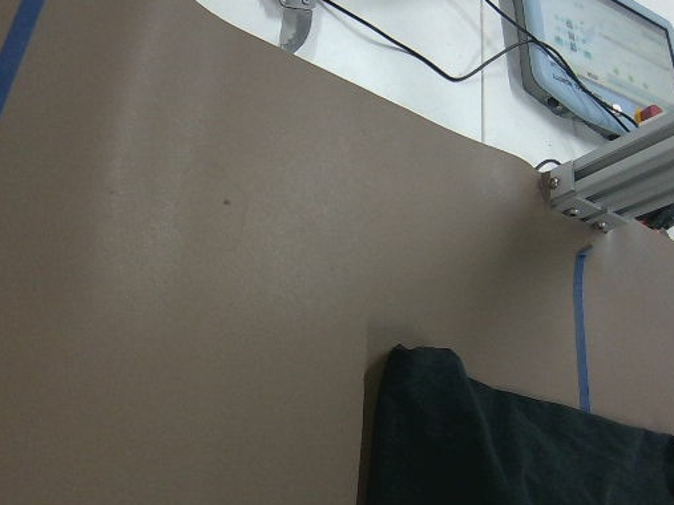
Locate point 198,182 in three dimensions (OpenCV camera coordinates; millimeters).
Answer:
(-73, -37, 325)

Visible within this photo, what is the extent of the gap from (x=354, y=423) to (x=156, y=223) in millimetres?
147

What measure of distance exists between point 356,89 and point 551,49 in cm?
37.8

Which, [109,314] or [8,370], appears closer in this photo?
[8,370]

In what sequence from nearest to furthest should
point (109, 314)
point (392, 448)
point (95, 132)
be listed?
point (109, 314) → point (95, 132) → point (392, 448)

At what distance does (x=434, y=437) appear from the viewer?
1.111 ft

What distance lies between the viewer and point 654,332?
1.649 feet

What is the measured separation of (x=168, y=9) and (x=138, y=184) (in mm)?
111

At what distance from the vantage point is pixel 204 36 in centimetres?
35.6

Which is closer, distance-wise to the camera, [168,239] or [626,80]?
[168,239]

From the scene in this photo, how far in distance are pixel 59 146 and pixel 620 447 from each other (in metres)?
0.39

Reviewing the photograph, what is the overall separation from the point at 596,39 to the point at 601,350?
1.530ft

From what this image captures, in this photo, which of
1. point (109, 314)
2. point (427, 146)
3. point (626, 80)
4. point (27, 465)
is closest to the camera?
point (27, 465)

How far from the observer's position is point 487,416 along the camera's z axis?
1.209 ft

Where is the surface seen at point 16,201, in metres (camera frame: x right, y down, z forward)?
(-0.144, -0.023, 0.272)

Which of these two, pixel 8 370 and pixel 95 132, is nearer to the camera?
pixel 8 370

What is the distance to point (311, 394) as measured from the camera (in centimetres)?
32.3

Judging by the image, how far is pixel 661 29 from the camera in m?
0.87

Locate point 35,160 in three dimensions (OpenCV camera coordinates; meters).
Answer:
(-0.141, -0.043, 0.282)

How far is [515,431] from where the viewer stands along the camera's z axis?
372 millimetres

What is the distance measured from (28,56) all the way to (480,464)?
1.032 ft

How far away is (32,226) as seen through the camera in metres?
0.27

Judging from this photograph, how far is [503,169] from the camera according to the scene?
0.46 m
